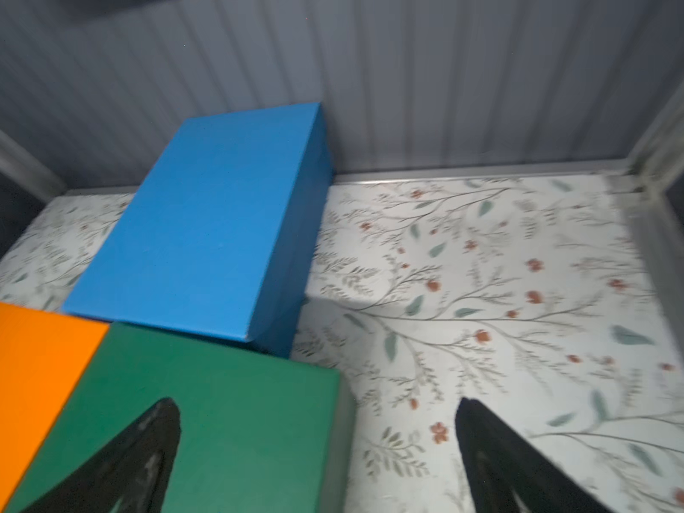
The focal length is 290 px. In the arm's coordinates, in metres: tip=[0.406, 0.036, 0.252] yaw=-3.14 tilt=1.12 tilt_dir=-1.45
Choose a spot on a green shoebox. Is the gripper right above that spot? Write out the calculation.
Green shoebox: at (240, 415)
Going straight down, the gripper lands at: (376, 462)
Error right in the image ≈ -0.094 m
Error up in the image ≈ 0.023 m
Image right, in the arm's axes = (cos(yaw), sin(yaw)) = (cos(-3.14), sin(-3.14)) = (-1.000, -0.002)
Image up, in the arm's axes = (-sin(yaw), cos(yaw)) = (0.002, -1.000)
Move = error right × image right + error up × image up = -0.094 × (-1.000, -0.002) + 0.023 × (0.002, -1.000) = (0.094, -0.023) m
Target = tip + move = (0.406, 0.036) + (0.094, -0.023) = (0.500, 0.013) m
Distance to move = √(0.094² + (-0.023)²) = 0.097 m
Lined up (within 0.02 m)? 0.097 ≥ 0.02, so no
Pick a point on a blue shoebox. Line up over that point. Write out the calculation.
Blue shoebox: at (201, 266)
Going straight down, the gripper lands at: (376, 462)
Error right in the image ≈ -0.165 m
Error up in the image ≈ 0.160 m
Image right, in the arm's axes = (cos(yaw), sin(yaw)) = (cos(-3.14), sin(-3.14)) = (-1.000, -0.002)
Image up, in the arm's axes = (-sin(yaw), cos(yaw)) = (0.002, -1.000)
Move = error right × image right + error up × image up = -0.165 × (-1.000, -0.002) + 0.160 × (0.002, -1.000) = (0.165, -0.160) m
Target = tip + move = (0.406, 0.036) + (0.165, -0.160) = (0.571, -0.124) m
Distance to move = √(0.165² + (-0.160)²) = 0.230 m
Lined up before moving (within 0.02 m)? 0.230 ≥ 0.02, so no
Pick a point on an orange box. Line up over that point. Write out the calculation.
Orange box: at (4, 369)
Going straight down, the gripper lands at: (376, 462)
Error right in the image ≈ -0.385 m
Error up in the image ≈ 0.072 m
Image right, in the arm's axes = (cos(yaw), sin(yaw)) = (cos(-3.14), sin(-3.14)) = (-1.000, -0.002)
Image up, in the arm's axes = (-sin(yaw), cos(yaw)) = (0.002, -1.000)
Move = error right × image right + error up × image up = -0.385 × (-1.000, -0.002) + 0.072 × (0.002, -1.000) = (0.385, -0.071) m
Target = tip + move = (0.406, 0.036) + (0.385, -0.071) = (0.791, -0.035) m
Distance to move = √(0.385² + (-0.071)²) = 0.391 m
Lined up before moving (within 0.02 m)? 0.391 ≥ 0.02, so no
